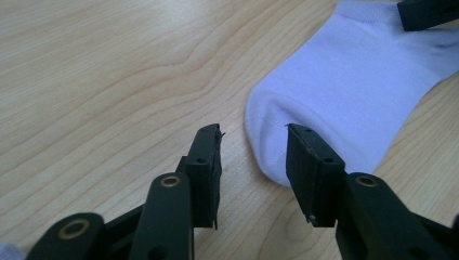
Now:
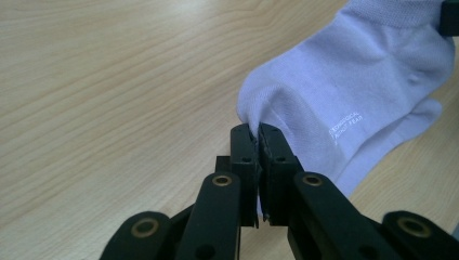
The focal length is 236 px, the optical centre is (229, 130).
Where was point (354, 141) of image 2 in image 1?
moved
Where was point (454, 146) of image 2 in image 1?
out of view
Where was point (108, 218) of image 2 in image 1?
out of view
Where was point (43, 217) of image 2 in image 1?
out of view
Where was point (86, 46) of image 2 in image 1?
out of view
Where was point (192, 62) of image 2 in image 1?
[61, 183]
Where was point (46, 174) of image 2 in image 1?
out of view
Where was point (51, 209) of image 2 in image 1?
out of view
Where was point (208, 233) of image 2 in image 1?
on the gripper
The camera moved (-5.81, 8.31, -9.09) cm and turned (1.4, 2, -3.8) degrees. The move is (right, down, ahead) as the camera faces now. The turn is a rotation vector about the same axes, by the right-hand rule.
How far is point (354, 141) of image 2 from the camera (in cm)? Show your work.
Match in image 1: it moved, so can't triangulate
Estimated depth ≈ 16.2 cm
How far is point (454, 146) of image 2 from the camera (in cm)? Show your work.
Match in image 1: out of view, so can't triangulate
Estimated depth ≈ 19.8 cm
